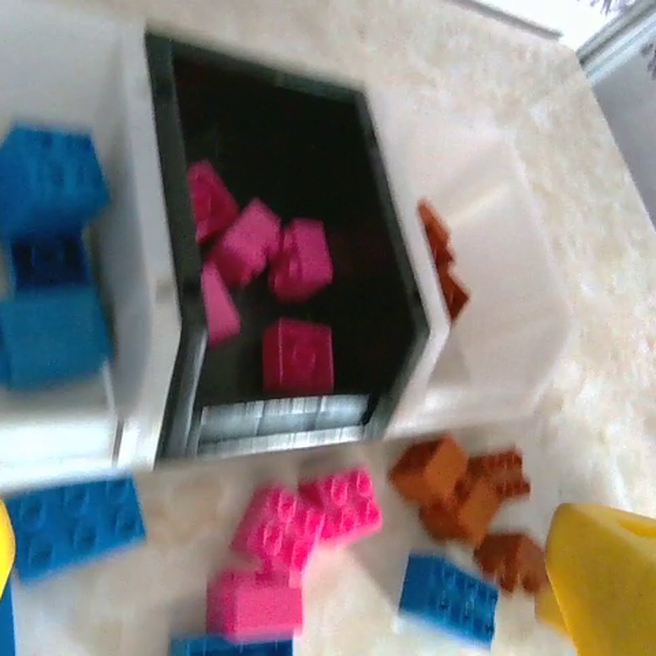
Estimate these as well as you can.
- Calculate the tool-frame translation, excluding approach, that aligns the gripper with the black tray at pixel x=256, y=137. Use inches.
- left by 0.5 in, then up by 1.5 in
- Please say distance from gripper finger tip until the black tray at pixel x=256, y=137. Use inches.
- 9.7 in
